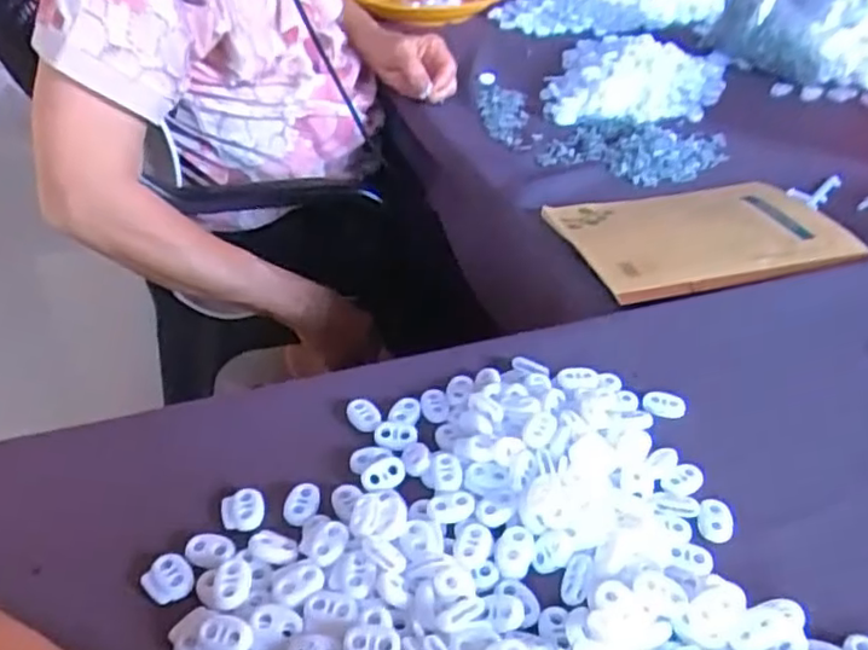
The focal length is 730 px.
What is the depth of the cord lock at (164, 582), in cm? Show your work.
Opposite edges: (149, 597), (188, 562)
Real size: about 2.3 cm
Apparent size = sqrt((188 - 149)^2 + (597 - 562)^2) = 52 px
Distance from the camera = focal length * real size / apparent size = 730 * 2.3 / 52 = 32.3 cm
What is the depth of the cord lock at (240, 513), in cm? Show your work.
Opposite edges: (220, 509), (265, 509)
Real size: about 2.1 cm
Apparent size = 265 - 220 = 45 px
Distance from the camera = focal length * real size / apparent size = 730 * 2.1 / 45 = 34.1 cm
